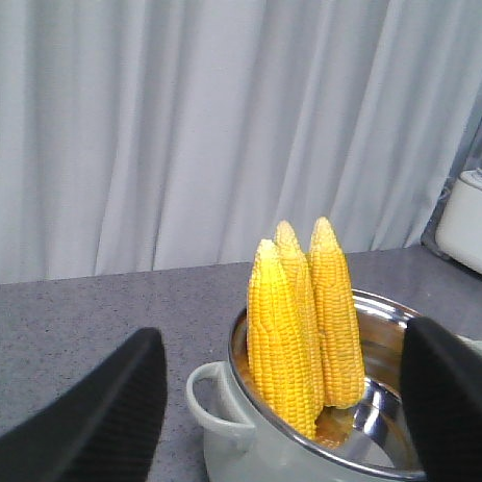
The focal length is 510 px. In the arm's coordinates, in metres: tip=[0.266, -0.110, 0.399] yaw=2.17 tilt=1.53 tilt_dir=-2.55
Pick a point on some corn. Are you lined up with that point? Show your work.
Corn: pixel (330, 276)
Spot straight below the gripper: below the image
Error right in the image ≈ 0.084 m
Error up in the image ≈ 0.330 m
Image right, in the arm's axes = (cos(yaw), sin(yaw)) = (cos(2.17), sin(2.17)) = (-0.564, 0.826)
Image up, in the arm's axes = (-sin(yaw), cos(yaw)) = (-0.826, -0.564)
Move = error right × image right + error up × image up = 0.084 × (-0.564, 0.826) + 0.330 × (-0.826, -0.564) = (-0.320, -0.117) m
New position = tip + move = (0.266, -0.110) + (-0.320, -0.117) = (-0.054, -0.227) m
Distance to move = √((-0.320)² + (-0.117)²) = 0.341 m
Lined up (within 0.02 m)? 0.341 ≥ 0.02, so no
